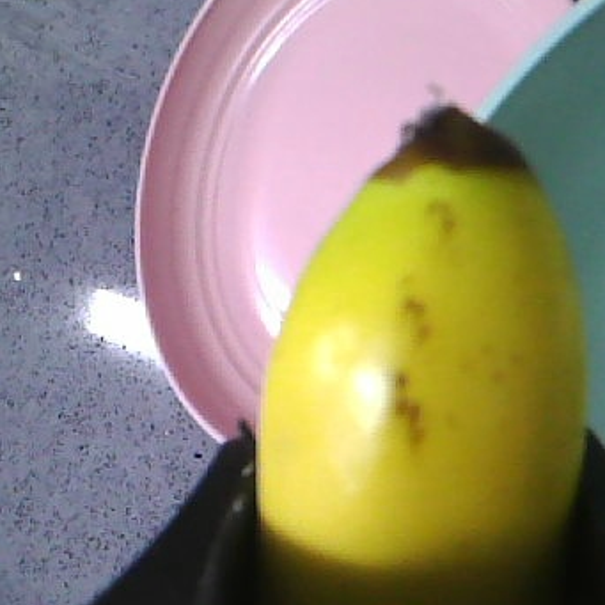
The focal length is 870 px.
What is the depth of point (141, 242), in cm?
34.4
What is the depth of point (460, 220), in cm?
8.5
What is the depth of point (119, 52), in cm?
42.0
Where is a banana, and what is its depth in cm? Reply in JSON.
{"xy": [421, 433], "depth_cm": 7.9}
